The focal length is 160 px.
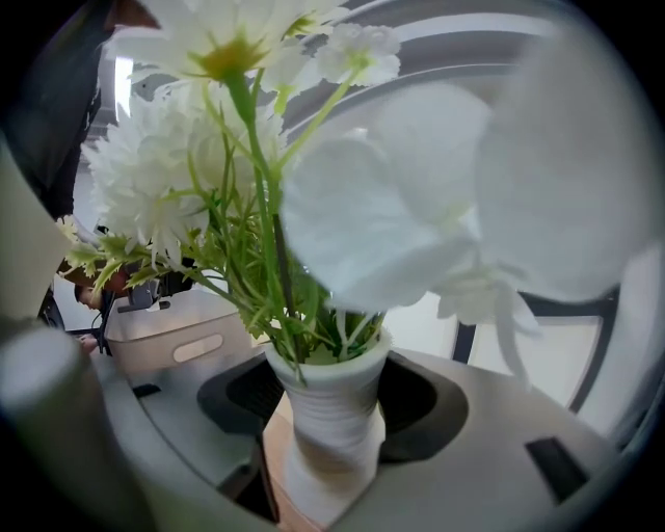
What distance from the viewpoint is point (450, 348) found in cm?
62.3

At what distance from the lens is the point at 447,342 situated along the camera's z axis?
0.645 m

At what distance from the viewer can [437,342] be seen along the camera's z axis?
0.677 metres

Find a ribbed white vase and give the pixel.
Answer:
(331, 416)

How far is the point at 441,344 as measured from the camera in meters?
0.665
